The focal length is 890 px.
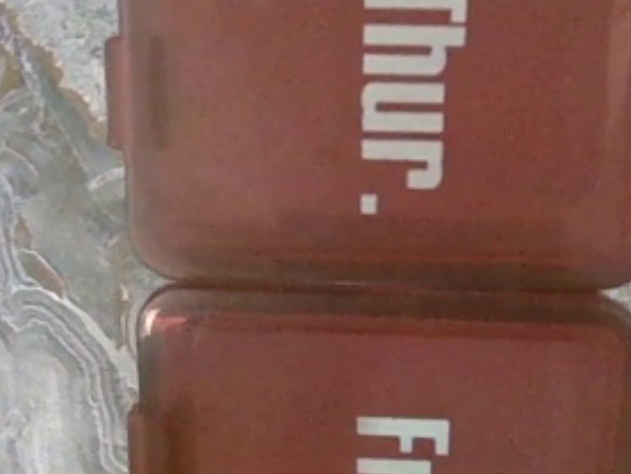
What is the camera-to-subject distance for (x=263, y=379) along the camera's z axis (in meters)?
0.067

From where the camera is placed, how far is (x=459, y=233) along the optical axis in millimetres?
62

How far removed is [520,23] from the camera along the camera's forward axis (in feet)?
0.194

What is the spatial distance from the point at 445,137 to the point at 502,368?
17mm

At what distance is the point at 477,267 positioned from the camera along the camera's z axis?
0.207 feet

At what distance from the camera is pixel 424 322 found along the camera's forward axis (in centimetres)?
6.4

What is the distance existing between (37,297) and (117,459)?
46 millimetres

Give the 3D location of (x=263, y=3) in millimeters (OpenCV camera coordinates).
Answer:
(-4, -16, 62)

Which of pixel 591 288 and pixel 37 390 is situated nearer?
pixel 591 288

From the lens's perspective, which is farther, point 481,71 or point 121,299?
point 121,299

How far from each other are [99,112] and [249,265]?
175mm

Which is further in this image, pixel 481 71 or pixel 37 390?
pixel 37 390

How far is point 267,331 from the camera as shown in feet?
0.217

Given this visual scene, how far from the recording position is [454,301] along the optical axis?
0.064m

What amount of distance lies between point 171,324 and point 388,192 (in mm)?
19

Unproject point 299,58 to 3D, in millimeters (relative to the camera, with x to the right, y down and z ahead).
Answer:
(-1, -12, 62)

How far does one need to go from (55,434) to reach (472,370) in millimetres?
176

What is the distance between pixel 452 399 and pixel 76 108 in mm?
188

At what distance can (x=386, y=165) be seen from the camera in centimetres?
6.2

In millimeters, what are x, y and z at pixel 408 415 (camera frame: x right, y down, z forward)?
(7, 13, 66)

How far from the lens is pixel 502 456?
0.214ft
